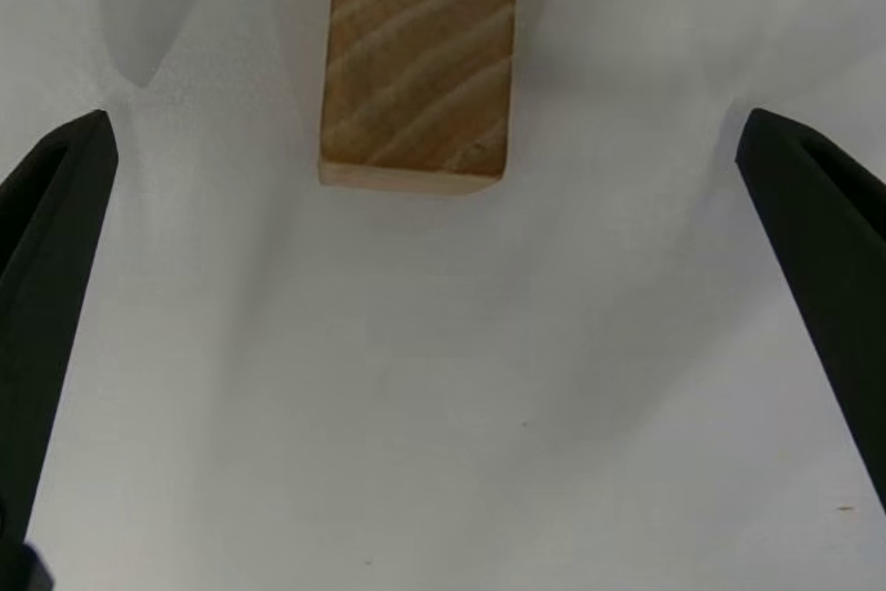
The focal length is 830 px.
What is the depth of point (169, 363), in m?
0.180
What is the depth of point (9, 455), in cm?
8.3
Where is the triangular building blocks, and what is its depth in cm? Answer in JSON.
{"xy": [419, 50], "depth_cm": 11.2}
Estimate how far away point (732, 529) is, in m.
0.218
